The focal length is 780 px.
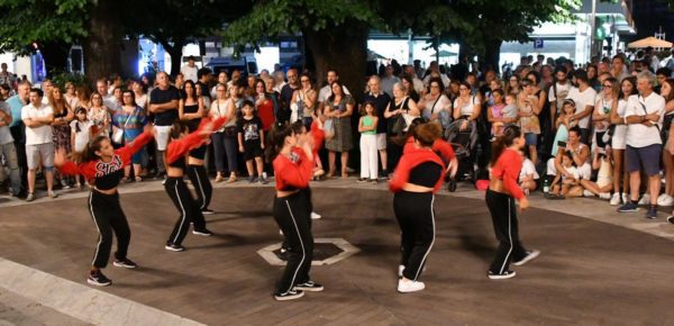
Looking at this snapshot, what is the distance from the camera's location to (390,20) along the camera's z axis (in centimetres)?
1559

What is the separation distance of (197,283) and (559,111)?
8.16 m

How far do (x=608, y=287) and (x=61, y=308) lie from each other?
539 centimetres

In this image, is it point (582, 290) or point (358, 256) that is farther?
point (358, 256)

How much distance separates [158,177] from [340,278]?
7.91 metres

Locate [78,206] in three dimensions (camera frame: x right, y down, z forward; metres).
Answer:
(-4.15, 0.69, 12.58)

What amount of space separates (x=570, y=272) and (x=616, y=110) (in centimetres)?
423

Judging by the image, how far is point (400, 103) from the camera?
1366 centimetres

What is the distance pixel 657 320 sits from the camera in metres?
6.78

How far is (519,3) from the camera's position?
1520 centimetres

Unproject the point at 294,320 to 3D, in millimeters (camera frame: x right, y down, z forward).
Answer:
(-373, 1398, 6949)

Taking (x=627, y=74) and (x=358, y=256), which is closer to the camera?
(x=358, y=256)

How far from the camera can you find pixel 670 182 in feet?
38.5

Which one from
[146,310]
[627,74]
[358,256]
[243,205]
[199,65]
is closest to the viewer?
[146,310]

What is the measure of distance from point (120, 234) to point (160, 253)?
108cm

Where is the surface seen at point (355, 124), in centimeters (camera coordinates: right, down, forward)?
(36, -75, 1519)

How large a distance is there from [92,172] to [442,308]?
12.7 feet

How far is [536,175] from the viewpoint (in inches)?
504

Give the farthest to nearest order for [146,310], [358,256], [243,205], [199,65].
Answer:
[199,65]
[243,205]
[358,256]
[146,310]

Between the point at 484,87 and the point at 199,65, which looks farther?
the point at 199,65

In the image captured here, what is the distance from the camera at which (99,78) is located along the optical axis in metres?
17.8

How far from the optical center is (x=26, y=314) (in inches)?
297

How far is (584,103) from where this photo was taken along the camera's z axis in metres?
13.2
